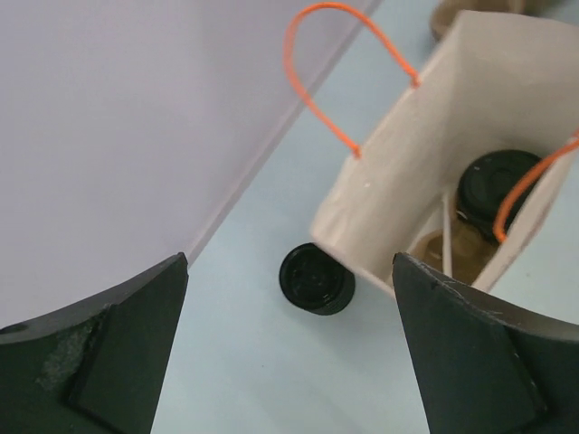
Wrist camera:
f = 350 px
Tell me the distance between the camera and the cup located at (497, 187). Give it in mm.

About 362 mm.

what depth is pixel (241, 233) at
Give it in mm.

645 mm.

How far away does pixel (521, 112) sit from the point where this was shot in mm?

Its depth is about 321 mm.

How far from the camera would you say pixel (136, 287) is in mm?

Somewhere near 103 mm.

What depth does the camera see the bag located at (389, 211) at in mm?

The bag located at (389, 211) sits about 378 mm away.

What depth does the camera see pixel (336, 71) at in mm?

It's 671 mm away.

Can you tell me which is farther away, pixel (559, 72) or pixel (457, 125)?

I think pixel (457, 125).

Next, the distance between the bag located at (389, 211) and pixel (241, 233). Give it in mm.

Estimated: 334 mm.

